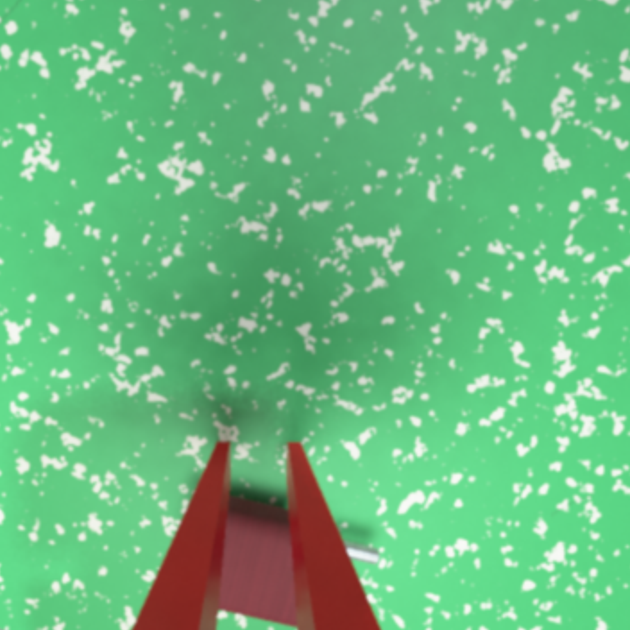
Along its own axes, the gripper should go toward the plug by 1 mm to the right and 28 mm down.
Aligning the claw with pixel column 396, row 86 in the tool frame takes 37 mm to the right and 101 mm up.
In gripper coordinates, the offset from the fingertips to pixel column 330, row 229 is 20 mm to the right, 63 mm up and 11 mm forward.
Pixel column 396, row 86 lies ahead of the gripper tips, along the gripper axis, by 12 mm.
